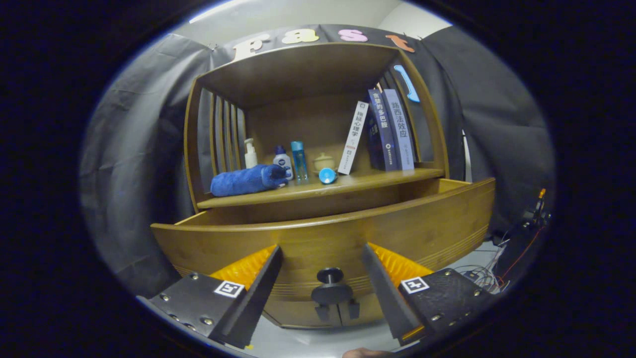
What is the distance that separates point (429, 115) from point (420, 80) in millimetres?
100

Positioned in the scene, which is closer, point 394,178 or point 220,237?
point 220,237

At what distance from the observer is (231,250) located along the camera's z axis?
0.485ft

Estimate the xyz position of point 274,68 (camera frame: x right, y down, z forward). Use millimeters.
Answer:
(-130, -370, 318)

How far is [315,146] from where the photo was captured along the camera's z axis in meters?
0.598

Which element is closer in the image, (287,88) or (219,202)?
(219,202)

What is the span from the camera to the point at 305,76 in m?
0.399

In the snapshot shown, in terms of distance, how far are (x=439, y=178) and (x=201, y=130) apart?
96.6 cm

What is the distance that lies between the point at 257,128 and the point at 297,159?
253 mm

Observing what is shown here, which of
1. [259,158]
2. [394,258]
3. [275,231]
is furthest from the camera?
[259,158]

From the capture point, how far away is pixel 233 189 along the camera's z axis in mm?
324

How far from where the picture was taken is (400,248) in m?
0.153

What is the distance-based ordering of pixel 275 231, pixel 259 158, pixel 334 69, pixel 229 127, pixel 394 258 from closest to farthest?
pixel 394 258 < pixel 275 231 < pixel 334 69 < pixel 229 127 < pixel 259 158

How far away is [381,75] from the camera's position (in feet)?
1.273

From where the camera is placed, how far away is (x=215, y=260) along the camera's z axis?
0.149m

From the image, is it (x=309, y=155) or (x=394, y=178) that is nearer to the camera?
(x=394, y=178)

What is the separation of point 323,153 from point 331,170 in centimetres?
24.7

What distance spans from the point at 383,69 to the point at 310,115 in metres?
0.343

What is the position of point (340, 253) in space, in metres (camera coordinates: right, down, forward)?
(0.019, 0.078, 0.150)

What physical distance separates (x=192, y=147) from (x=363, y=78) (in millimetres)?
565

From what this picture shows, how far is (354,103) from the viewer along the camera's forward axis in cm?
57.1

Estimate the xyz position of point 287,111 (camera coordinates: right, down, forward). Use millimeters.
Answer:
(-135, -339, 574)

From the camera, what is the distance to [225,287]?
62 millimetres
